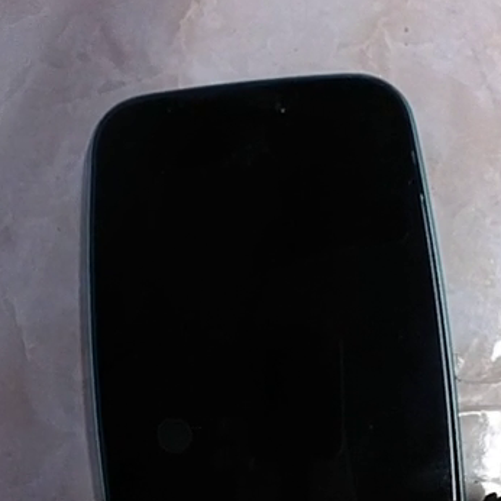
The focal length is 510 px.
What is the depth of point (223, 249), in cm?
10.2
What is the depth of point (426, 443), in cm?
9.4
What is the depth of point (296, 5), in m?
0.124
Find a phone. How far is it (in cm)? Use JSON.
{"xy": [275, 371], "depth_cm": 9.7}
